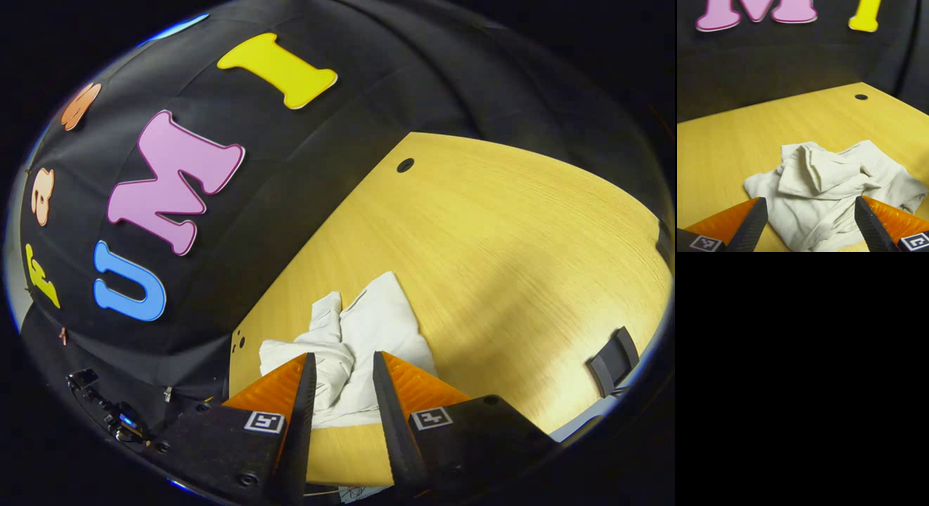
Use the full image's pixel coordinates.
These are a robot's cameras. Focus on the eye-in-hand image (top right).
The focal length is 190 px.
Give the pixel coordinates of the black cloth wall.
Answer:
(787, 69)

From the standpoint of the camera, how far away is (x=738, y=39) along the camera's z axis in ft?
1.23

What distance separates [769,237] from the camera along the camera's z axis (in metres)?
0.25

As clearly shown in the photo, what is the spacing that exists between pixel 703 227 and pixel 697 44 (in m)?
0.42

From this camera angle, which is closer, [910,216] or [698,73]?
[910,216]

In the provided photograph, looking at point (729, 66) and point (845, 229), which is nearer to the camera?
point (845, 229)

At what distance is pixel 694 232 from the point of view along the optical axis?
0.07 meters

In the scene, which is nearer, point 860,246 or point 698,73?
point 860,246

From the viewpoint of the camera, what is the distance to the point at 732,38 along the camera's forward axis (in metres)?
0.37

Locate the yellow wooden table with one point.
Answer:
(701,166)

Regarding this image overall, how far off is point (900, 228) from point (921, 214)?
0.33 m

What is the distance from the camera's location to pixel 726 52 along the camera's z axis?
1.276 ft

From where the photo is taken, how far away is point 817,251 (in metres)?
0.21

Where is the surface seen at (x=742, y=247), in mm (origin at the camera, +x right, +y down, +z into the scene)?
(-31, 70, 70)

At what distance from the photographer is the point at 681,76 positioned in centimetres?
36.9

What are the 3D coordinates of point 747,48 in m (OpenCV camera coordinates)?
(-0.142, -0.219, 0.407)

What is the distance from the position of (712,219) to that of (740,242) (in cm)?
3.3

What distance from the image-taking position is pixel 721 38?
353mm

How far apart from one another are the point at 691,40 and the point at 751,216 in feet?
1.36
